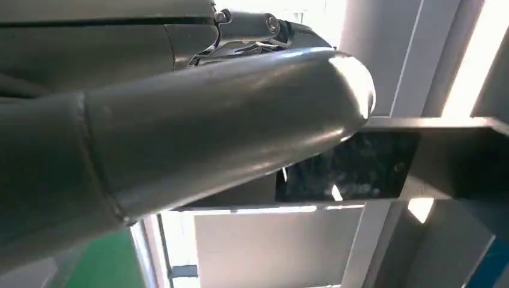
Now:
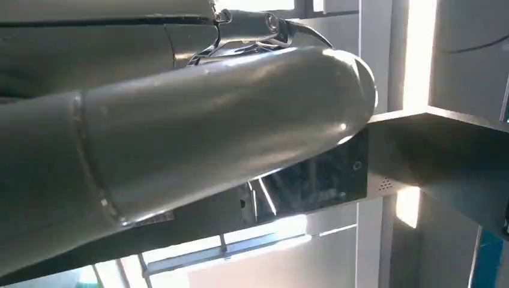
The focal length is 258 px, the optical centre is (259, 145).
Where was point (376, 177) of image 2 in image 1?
[415, 181]
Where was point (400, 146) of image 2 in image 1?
[449, 155]
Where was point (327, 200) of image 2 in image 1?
[359, 194]
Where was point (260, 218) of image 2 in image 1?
[292, 198]
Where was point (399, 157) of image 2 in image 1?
[444, 166]
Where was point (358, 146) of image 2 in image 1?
[405, 148]
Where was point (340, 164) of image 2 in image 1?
[382, 162]
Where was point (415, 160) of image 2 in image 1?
[459, 172]
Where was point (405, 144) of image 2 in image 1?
[455, 155]
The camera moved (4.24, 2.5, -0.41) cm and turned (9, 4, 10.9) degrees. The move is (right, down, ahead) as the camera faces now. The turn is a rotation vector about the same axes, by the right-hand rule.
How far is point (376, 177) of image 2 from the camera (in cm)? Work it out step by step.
Same point in image 1: (415, 181)
Lens distortion: small
Without the rotation = (415, 181) rotated by (-9, -4, -10.9) degrees = (403, 192)
Shift in x = 403 - 376 = 27 px
Pixels from centre = 403 - 259 = 144 px
Depth = (focal length * move right - pixels from centre * move ahead) / shift = (258 * 4.24 - 144 * (-0.41)) / 27 = (1093.92 - (-59.04)) / 27 = 1152.96 / 27 = 42.7 cm
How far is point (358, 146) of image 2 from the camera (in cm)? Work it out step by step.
Same point in image 1: (405, 148)
Lens distortion: small
Without the rotation = (405, 148) rotated by (-9, -4, -10.9) degrees = (385, 162)
Shift in x = 385 - 358 = 27 px
Pixels from centre = 385 - 259 = 126 px
Depth = (focal length * move right - pixels from centre * move ahead) / shift = (258 * 4.24 - 126 * (-0.41)) / 27 = (1093.92 - (-51.66)) / 27 = 1145.58 / 27 = 42.4 cm
